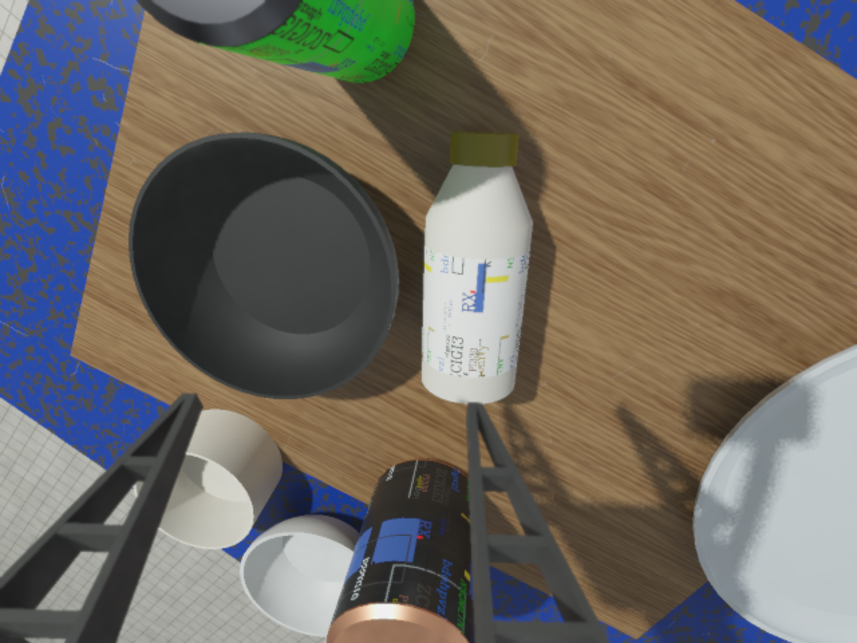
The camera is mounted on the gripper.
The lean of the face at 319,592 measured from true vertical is 39 degrees.
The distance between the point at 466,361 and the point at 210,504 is 23.6 centimeters.
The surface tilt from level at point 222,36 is 45 degrees.
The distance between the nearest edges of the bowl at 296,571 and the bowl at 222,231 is 10.5 centimeters.
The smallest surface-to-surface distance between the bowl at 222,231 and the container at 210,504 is 5.4 centimeters.
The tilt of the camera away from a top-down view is 24 degrees.
